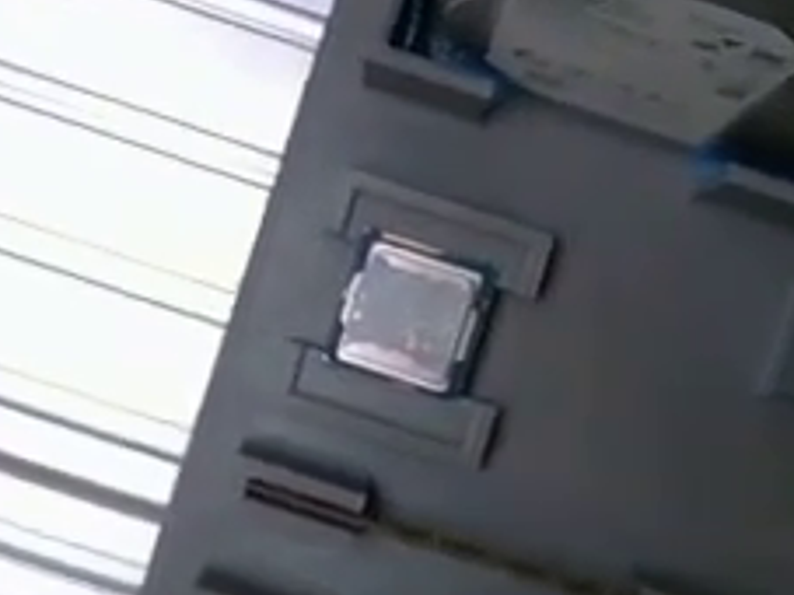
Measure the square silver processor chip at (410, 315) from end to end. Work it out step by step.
Real span ~ 3.5 cm
Edges: (349, 295), (479, 338)
Apparent span = sqrt((479 - 349)**2 + (338 - 295)**2) = 137 px
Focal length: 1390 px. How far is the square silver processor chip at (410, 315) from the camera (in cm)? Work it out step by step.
Depth = focal length * real span / apparent span = 1390 * 3.5 / 137 = 35.5 cm
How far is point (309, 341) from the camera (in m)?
0.365
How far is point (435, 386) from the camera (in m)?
0.360
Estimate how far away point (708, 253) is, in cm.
37.0
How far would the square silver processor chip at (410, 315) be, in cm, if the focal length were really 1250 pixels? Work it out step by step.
Depth = focal length * real span / apparent span = 1250 * 3.5 / 137 = 31.9 cm
